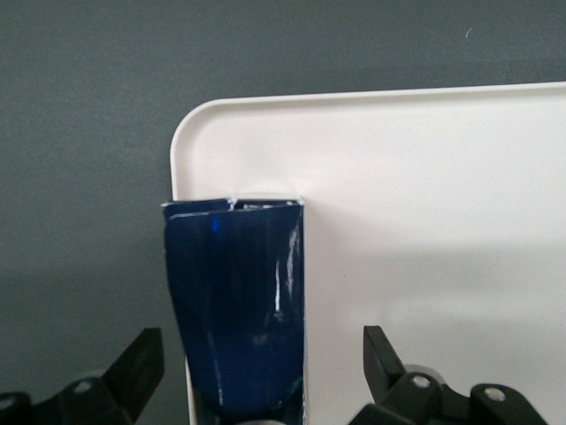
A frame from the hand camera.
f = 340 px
Question: The dark blue carton at (234, 292) sits on which side of the fingers, left or right?
Answer: left

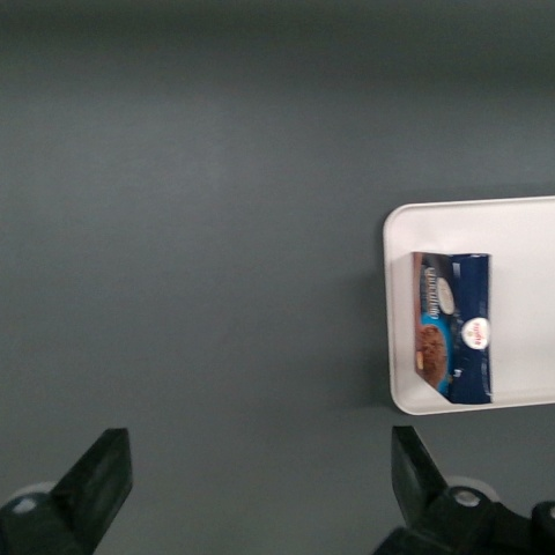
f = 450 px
Question: The cookie box at (456, 328) sits on which side of the fingers, left or right?
Answer: right

